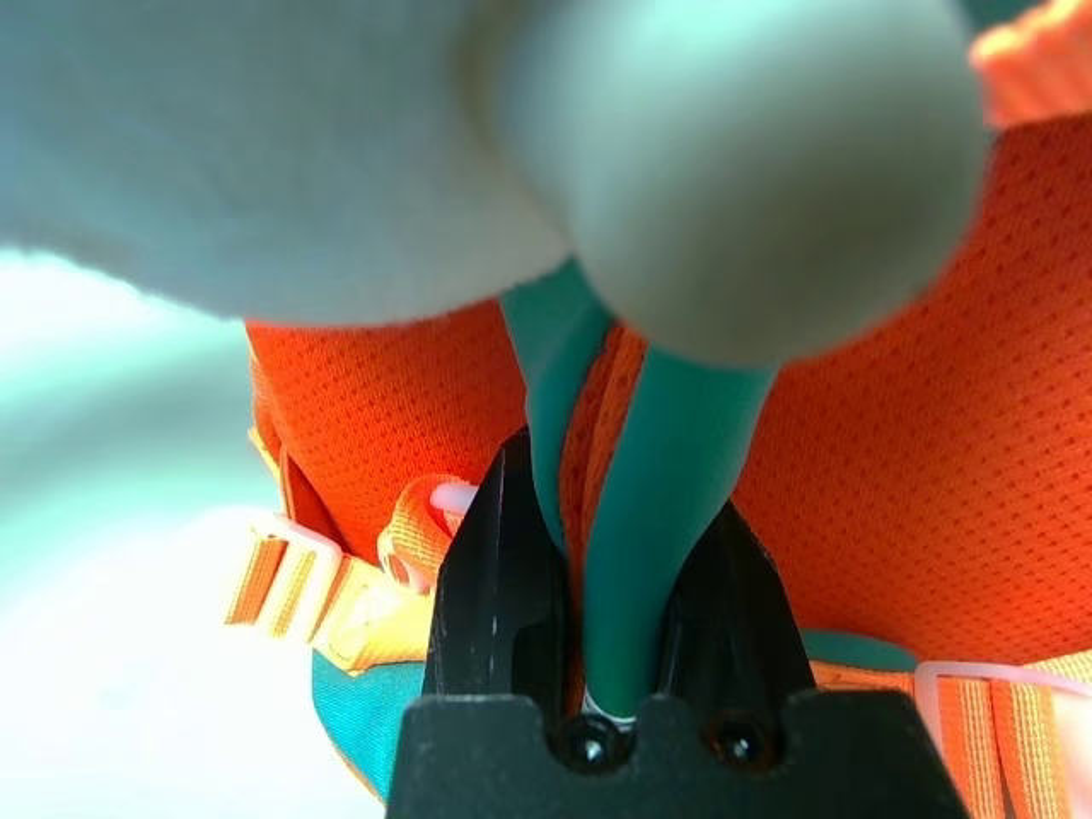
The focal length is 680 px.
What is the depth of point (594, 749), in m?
0.063
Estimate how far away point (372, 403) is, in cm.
13.1
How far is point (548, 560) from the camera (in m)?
0.086
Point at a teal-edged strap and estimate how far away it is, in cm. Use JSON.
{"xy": [691, 418], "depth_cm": 7.0}
